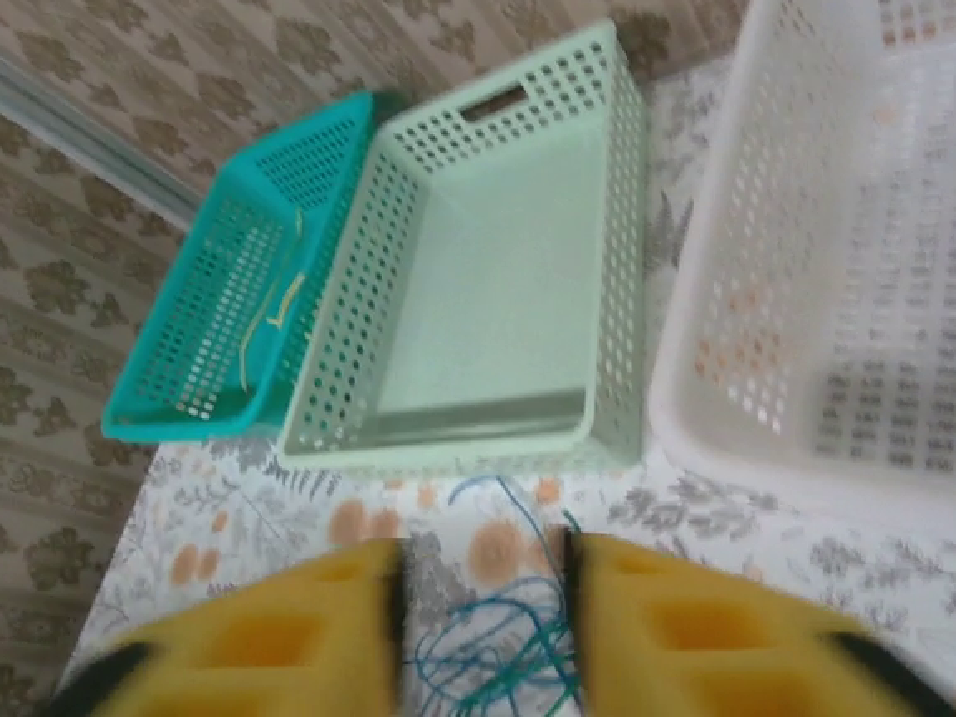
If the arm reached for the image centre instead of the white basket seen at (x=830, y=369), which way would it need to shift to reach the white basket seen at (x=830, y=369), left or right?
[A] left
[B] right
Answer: B
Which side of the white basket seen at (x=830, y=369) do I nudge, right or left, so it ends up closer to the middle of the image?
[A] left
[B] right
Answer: B
